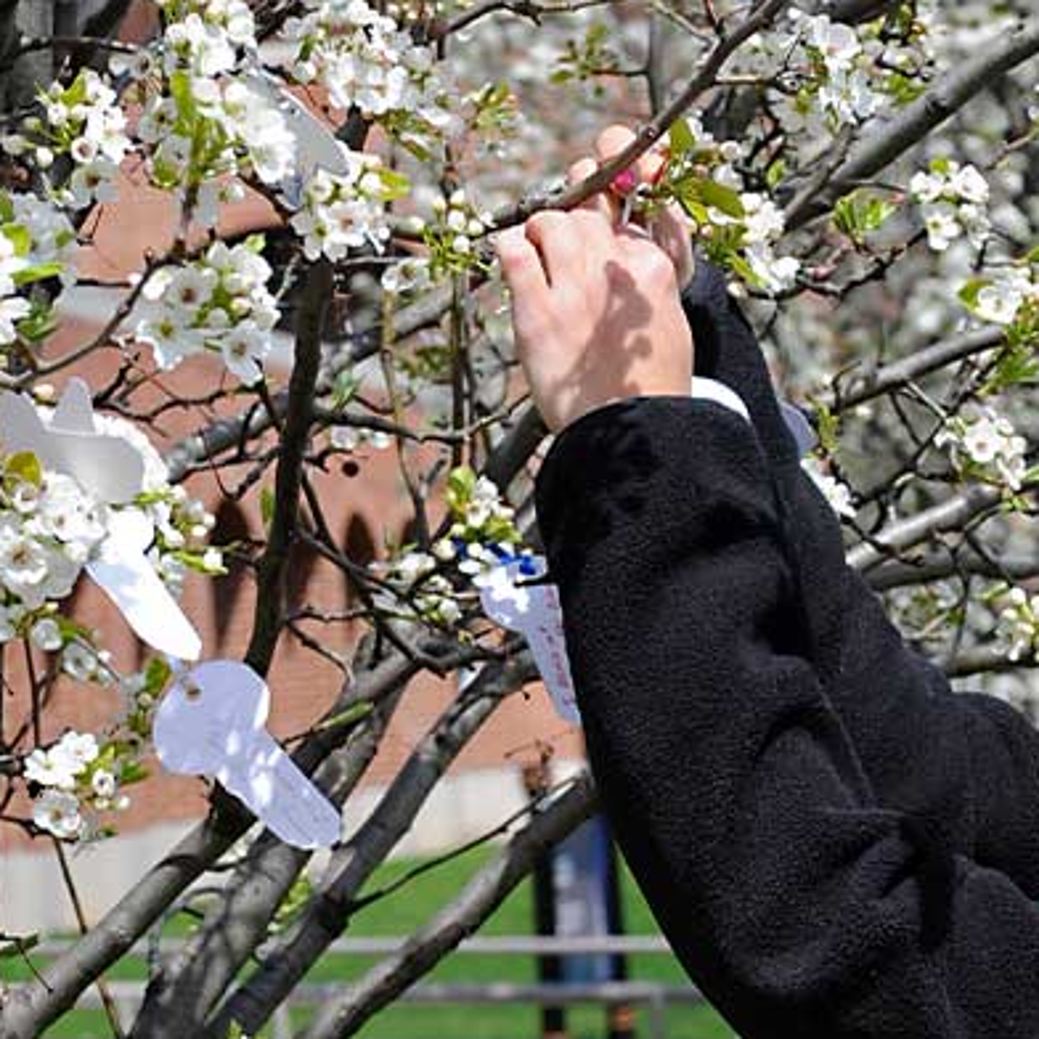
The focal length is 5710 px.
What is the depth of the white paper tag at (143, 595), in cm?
273.7
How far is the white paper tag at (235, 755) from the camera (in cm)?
286.5
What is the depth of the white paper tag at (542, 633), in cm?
295.1
